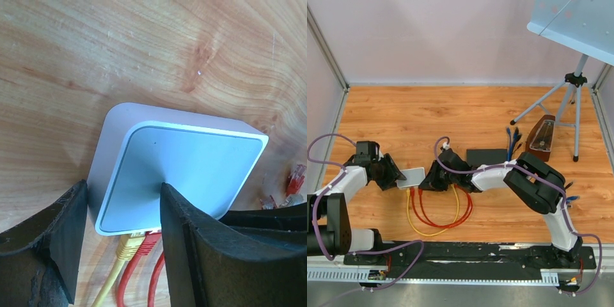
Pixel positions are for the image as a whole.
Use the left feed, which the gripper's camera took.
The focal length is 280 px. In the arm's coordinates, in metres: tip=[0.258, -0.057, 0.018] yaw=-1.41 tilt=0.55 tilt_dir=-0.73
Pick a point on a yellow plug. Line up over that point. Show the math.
Yellow plug: at (126, 245)
Spot straight below the gripper: (123, 188)
Offset right in the picture ≈ 0.004 m
Offset up in the picture ≈ -0.049 m
Picture right, in the arm's axes = (cos(yaw), sin(yaw)) = (cos(-1.41), sin(-1.41)) = (0.160, -0.987)
Picture up, in the arm's axes = (-sin(yaw), cos(yaw)) = (0.987, 0.160)
Move = offset right × picture right + offset up × picture up = 0.004 × (0.160, -0.987) + (-0.049) × (0.987, 0.160) = (-0.048, -0.012) m
Target = tip + move = (0.258, -0.057) + (-0.048, -0.012) = (0.210, -0.069) m
Length of the move = √((-0.048)² + (-0.012)²) = 0.049 m
Already lined up (within 0.02 m)? 0.049 ≥ 0.02, so no
